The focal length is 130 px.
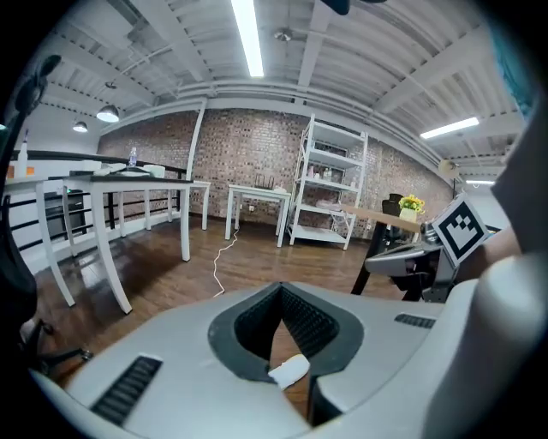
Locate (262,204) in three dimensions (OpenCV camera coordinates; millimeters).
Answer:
(-269, -249, 2479)

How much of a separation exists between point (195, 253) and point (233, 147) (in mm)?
2029

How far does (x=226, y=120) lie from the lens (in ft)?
7.011

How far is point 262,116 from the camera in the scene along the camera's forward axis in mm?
2133

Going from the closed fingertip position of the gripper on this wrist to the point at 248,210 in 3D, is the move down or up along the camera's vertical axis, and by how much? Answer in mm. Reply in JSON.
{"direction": "up", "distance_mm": 188}

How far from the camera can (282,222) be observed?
1736 millimetres

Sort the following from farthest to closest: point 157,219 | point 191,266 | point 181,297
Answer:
point 157,219, point 191,266, point 181,297

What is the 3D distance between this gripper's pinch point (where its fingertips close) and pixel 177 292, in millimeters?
1030

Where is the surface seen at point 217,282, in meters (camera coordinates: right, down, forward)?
(-0.468, 0.523, 0.920)

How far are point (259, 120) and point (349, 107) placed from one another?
5.691 ft

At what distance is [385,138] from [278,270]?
354.4 centimetres

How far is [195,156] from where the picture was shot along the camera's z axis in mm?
2272

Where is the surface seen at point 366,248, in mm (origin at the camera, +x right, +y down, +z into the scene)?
(1798, 615, 2224)

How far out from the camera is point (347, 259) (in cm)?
167.6

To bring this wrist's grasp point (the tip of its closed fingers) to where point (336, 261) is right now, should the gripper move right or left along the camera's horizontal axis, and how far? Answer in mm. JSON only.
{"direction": "right", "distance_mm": 780}

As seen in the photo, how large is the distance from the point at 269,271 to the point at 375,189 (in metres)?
2.792

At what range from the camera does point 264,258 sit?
142.8 centimetres

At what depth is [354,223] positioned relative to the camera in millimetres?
2553

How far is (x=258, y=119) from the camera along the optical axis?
2148 millimetres

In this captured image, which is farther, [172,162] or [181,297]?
[172,162]

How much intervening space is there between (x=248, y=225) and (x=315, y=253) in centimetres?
138.9

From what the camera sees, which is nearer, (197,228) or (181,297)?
(181,297)

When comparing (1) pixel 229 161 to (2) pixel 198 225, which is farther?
(1) pixel 229 161

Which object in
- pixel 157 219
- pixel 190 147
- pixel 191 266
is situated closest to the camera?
pixel 191 266

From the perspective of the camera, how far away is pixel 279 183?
2406mm

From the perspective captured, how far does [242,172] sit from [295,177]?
3.318 feet

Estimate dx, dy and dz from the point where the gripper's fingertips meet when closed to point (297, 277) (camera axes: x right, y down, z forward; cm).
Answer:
(19.7, 52.7, 106.1)
